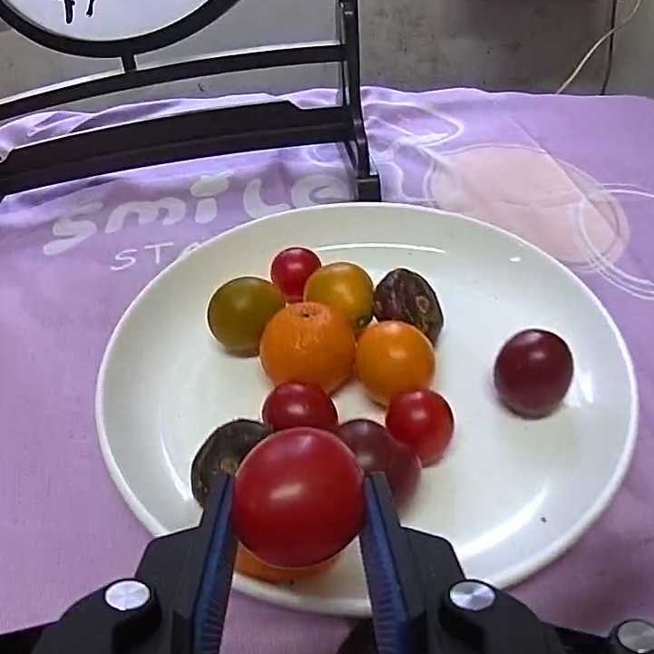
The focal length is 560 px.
**Question:** Which horizontal direction in the frame leads the red tomato seen at <297, 497> to the white plate seen at <594, 483>?
**Answer:** right

**Question:** Given a 6 centimeters finger opening, is the red tomato seen at <297, 497> narrow enough?
**Answer:** yes

**Question:** Which is true of the red tomato seen at <297, 497> compared with the white plate seen at <594, 483>: it is farther from the camera, or it is closer to the camera?
**Answer:** closer

